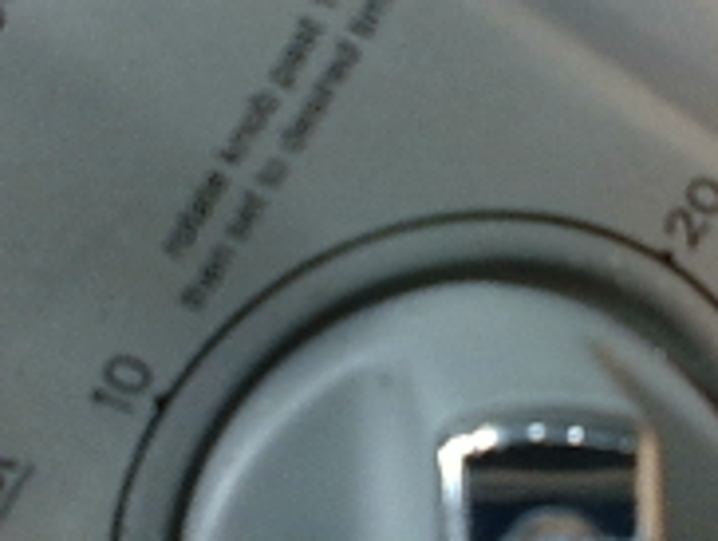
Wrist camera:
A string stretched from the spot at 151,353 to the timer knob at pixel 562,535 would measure 0.024 m.
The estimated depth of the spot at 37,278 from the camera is 0.065 m.
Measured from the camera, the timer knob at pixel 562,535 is 0.060 m away.
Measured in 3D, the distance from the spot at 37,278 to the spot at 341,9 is 0.022 m.
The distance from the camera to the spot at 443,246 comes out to 0.069 m.
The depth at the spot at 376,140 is 0.067 m.
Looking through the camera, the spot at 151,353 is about 0.067 m away.
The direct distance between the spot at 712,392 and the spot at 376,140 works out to 0.027 m.
